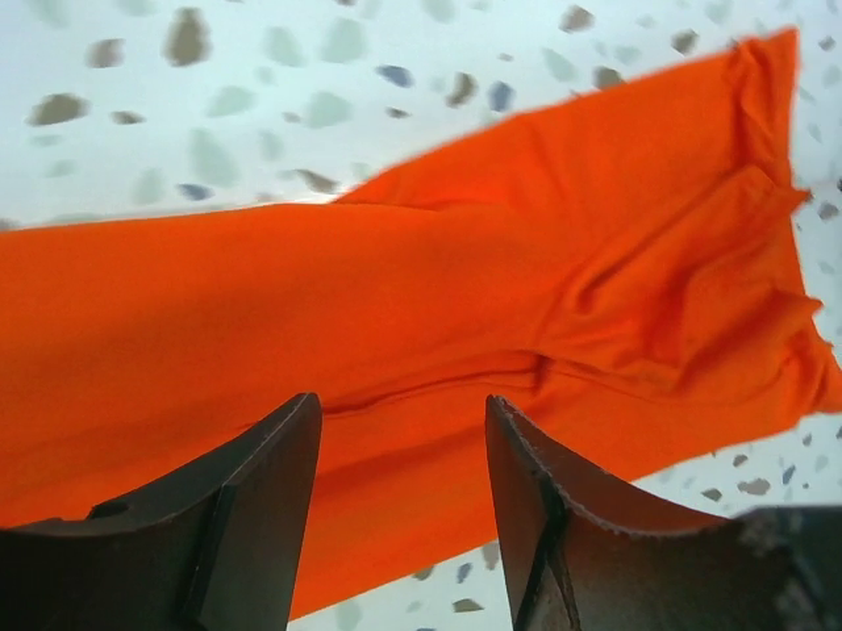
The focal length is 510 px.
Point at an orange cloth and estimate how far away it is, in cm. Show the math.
Pixel: (586, 262)
Endpoints: (372, 180), (467, 547)
Size in pixels = sqrt((467 - 372)^2 + (547 - 180)^2) = 379 px
Physical size ≈ 19.5 cm
Distance from the camera = focal length * physical size / size in pixels = 510 * 19.5 / 379 = 26.2 cm
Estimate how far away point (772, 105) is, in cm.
30.0
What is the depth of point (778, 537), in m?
0.03
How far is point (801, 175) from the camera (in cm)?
34.6
